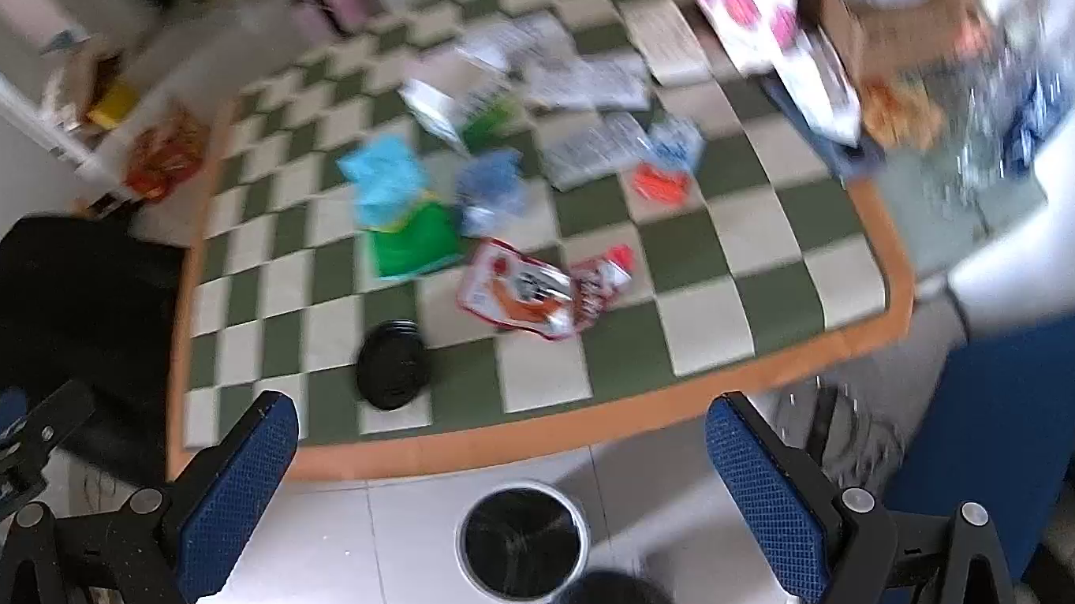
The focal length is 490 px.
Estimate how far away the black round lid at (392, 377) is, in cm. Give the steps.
Physical size ~ 9.1 cm
Endpoints: (392, 320), (392, 410)
Apparent size = 410 - 320 = 90 px
Distance from the camera = focal length * physical size / apparent size = 490 * 9.1 / 90 = 49.5 cm
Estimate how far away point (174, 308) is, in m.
0.990
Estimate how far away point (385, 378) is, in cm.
46.3
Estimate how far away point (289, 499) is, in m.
1.200
